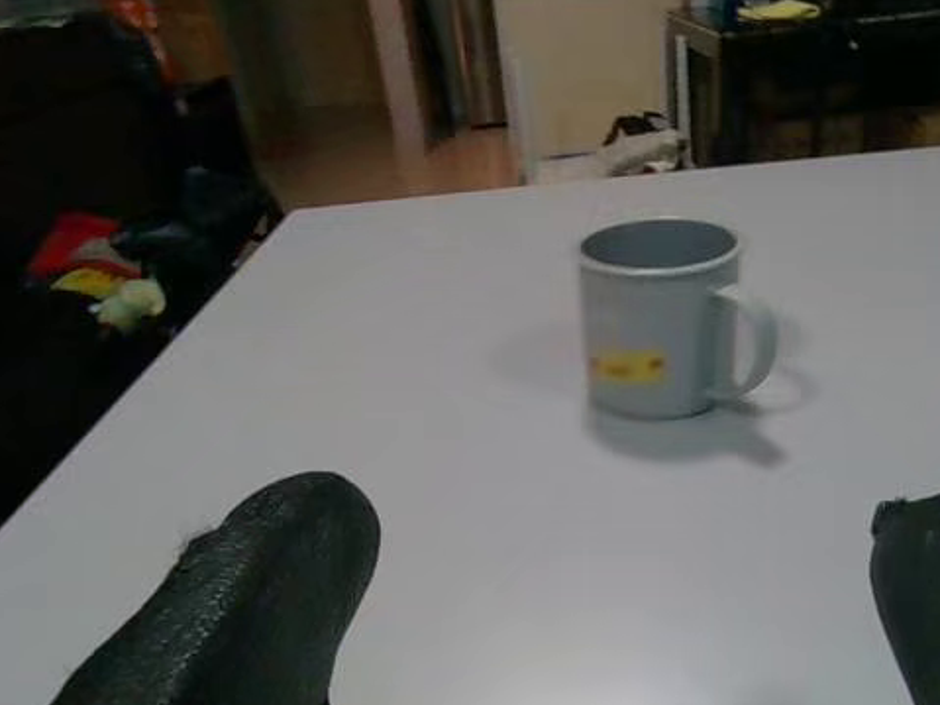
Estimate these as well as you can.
breadth of the mug: 0.09 m
the mug z-depth: 0.34 m
